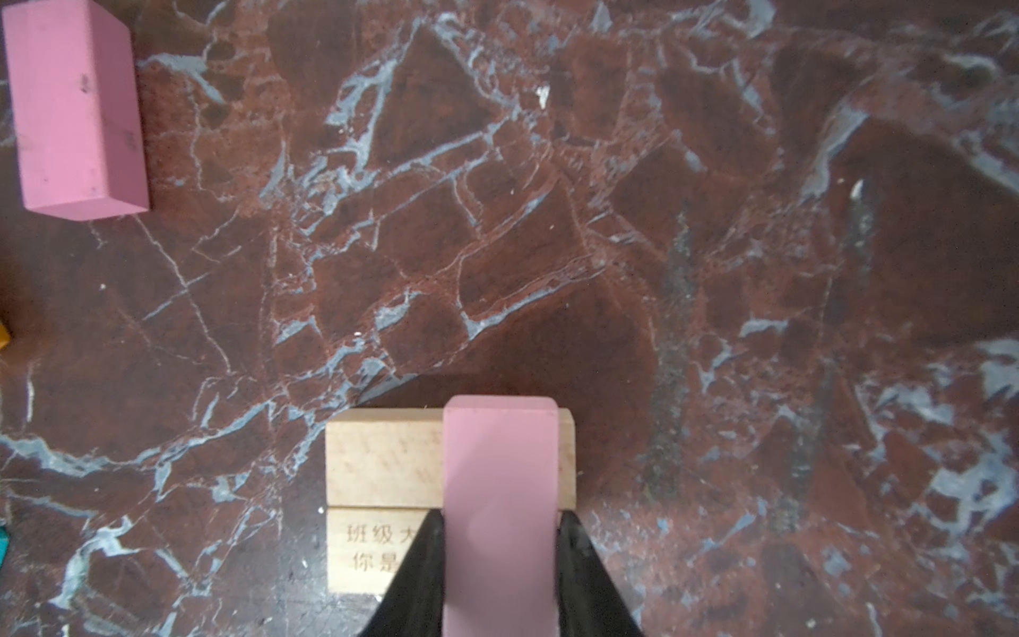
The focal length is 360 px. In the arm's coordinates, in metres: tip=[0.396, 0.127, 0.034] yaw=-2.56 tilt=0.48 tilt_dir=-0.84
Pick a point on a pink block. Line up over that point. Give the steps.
Pink block: pixel (500, 432)
Where the gripper would land: (493, 526)
Error right in the image ≈ 0.003 m
Error up in the image ≈ 0.024 m
Image right, in the arm's axes = (cos(yaw), sin(yaw)) = (cos(-2.56), sin(-2.56)) = (-0.836, -0.549)
Image up, in the arm's axes = (-sin(yaw), cos(yaw)) = (0.549, -0.836)
Move = error right · image right + error up · image up = 0.003 · (-0.836, -0.549) + 0.024 · (0.549, -0.836) = (0.011, -0.022) m
Goal = tip + move = (0.396, 0.127) + (0.011, -0.022) = (0.407, 0.105) m
Distance to move = √(0.011² + (-0.022)²) = 0.025 m
Already lined up (within 0.02 m)? 0.025 ≥ 0.02, so no
